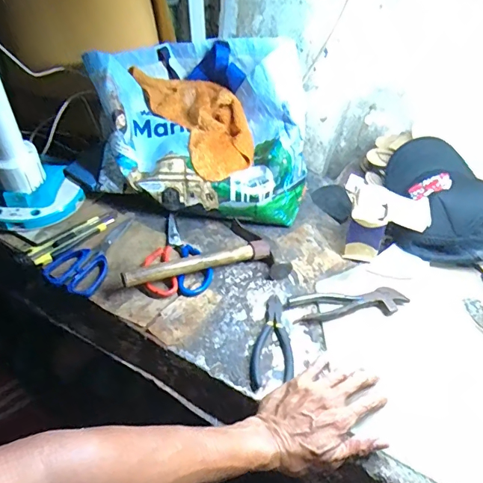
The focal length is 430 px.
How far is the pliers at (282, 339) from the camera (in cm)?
60.0
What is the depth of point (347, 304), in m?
0.646
